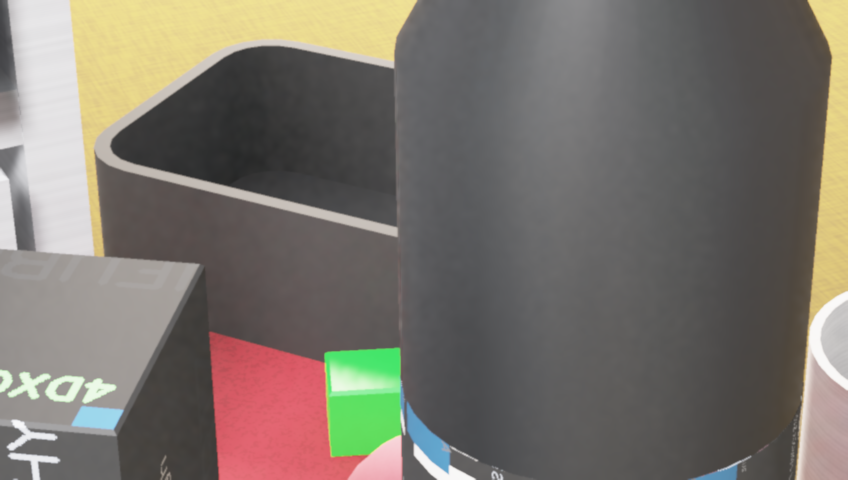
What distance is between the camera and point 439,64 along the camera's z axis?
0.42 m

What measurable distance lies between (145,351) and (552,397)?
83mm

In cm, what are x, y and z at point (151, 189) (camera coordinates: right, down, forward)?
(-9.6, -1.8, 77.1)

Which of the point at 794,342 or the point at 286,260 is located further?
the point at 286,260

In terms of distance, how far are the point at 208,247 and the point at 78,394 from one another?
1.256 ft

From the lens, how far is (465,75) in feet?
1.36

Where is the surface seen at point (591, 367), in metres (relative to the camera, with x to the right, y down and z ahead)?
(0.033, 0.025, 0.426)

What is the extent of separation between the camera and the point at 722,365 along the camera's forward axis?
16.99 inches

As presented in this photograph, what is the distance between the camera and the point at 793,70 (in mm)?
416

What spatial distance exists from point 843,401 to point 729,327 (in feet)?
0.63

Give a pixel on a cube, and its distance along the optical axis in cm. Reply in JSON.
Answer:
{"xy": [362, 400], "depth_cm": 70.8}

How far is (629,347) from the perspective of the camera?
0.42 meters

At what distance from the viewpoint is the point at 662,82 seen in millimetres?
402

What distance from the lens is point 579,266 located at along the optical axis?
0.42 metres

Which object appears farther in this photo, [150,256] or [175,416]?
[150,256]

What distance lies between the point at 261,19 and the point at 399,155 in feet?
1.99

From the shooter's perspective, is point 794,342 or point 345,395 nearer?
point 794,342

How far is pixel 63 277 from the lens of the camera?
42.6 centimetres
